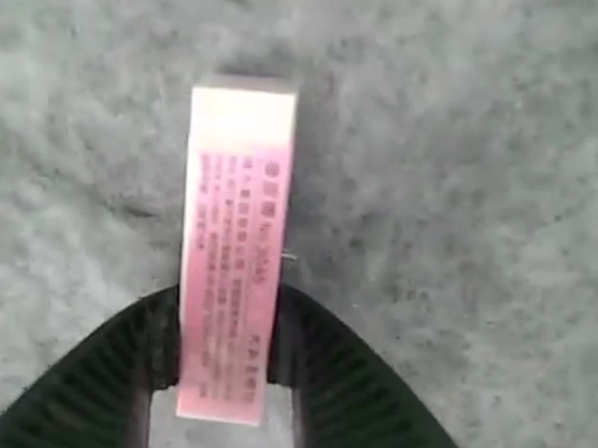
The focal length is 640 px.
Question: How far should the jaws open to grab the pink eraser, in cm? Leave out the unit.
Answer: 1.6

Question: Find the distance between the pink eraser located at (242, 179) and the grey mat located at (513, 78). Report lengths in cm. Leave out the unit.
Answer: 4.8

